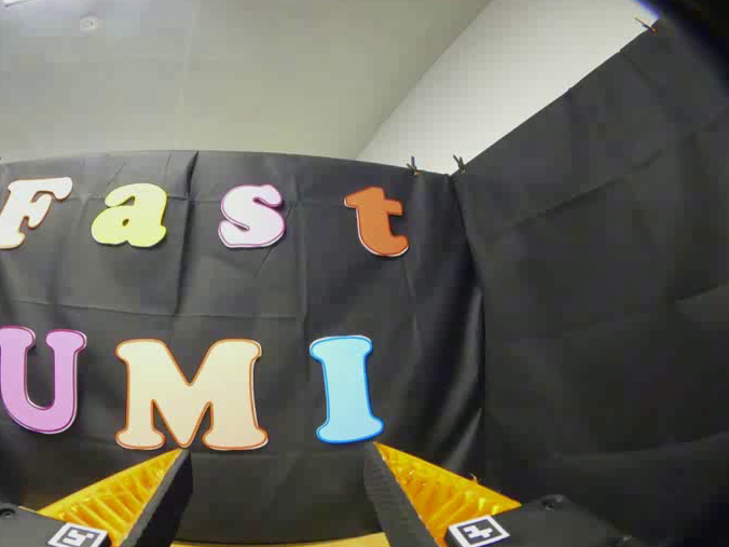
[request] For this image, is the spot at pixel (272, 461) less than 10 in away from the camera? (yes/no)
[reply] no
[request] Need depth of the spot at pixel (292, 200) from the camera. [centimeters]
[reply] around 90.6 cm
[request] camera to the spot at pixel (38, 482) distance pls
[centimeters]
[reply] around 38.4 cm
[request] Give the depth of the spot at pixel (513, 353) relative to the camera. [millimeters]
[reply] around 923 mm
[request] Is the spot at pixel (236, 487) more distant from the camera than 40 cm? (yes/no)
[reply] yes
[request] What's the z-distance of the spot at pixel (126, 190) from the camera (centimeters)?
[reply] around 70.9 cm
